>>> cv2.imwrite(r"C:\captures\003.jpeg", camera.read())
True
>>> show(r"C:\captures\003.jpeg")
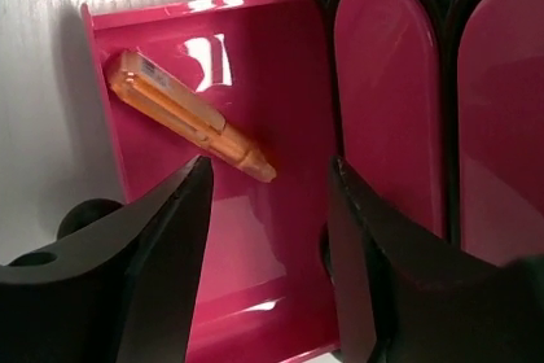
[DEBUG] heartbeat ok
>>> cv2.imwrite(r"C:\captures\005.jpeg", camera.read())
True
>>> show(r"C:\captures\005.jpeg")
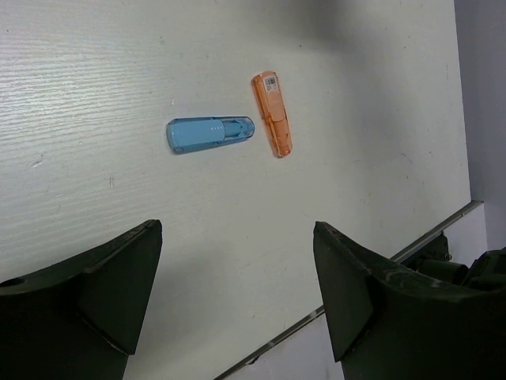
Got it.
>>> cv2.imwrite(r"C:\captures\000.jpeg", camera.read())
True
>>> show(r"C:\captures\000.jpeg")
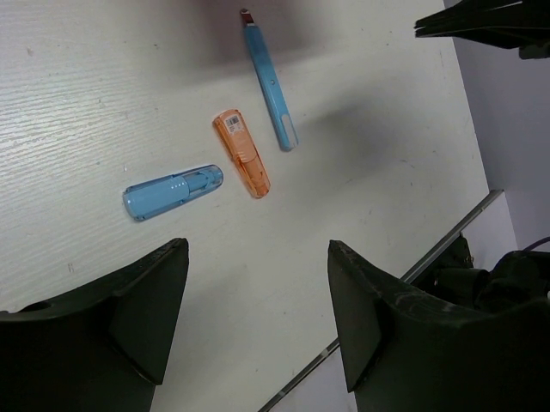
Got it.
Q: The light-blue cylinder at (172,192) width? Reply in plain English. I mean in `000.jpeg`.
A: The breadth of the light-blue cylinder at (172,192) is about 2.6 centimeters.
